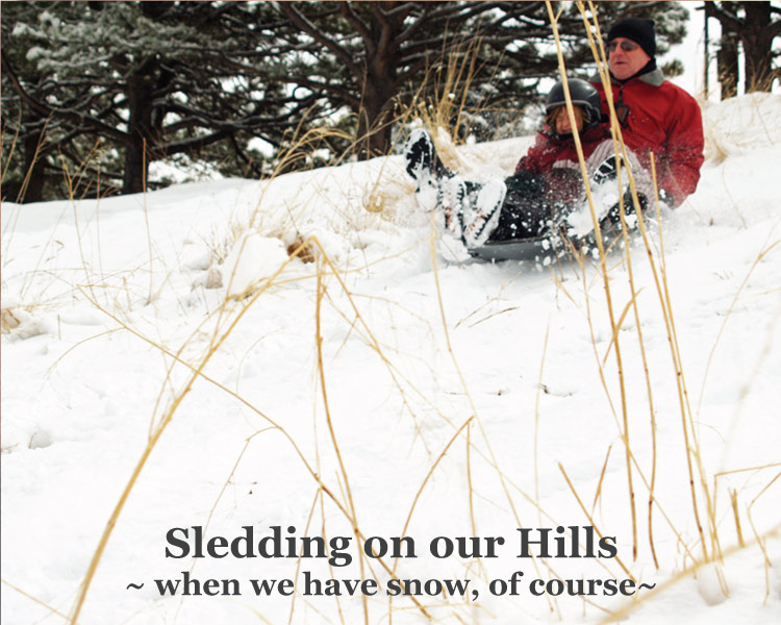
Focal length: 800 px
Camera-to-snow boot located at 483,214 range?
In this image, the depth of the snow boot located at 483,214 is roughly 3.26 metres.
Camera-to-man in red jacket range?
In this image, the depth of the man in red jacket is roughly 3.71 metres.
Camera-to-black and grey helmet range?
In this image, the depth of the black and grey helmet is roughly 3.48 metres.
Camera-to-child on sled range?
In this image, the depth of the child on sled is roughly 3.71 metres.
Camera-to-point at 364,505 range?
In this image, the depth of the point at 364,505 is roughly 1.94 metres.
Camera-to-point at 53,440 range?
In this image, the depth of the point at 53,440 is roughly 2.25 metres.
